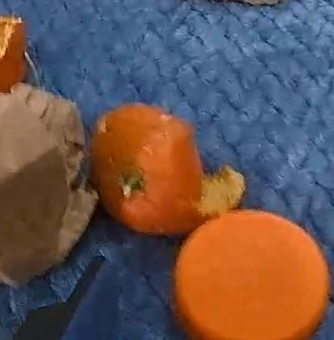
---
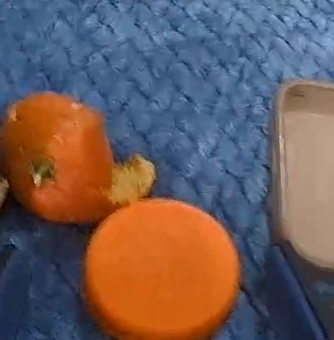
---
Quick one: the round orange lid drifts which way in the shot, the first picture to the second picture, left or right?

left

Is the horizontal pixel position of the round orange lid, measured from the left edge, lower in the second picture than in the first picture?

yes

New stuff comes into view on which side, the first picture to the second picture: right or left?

right

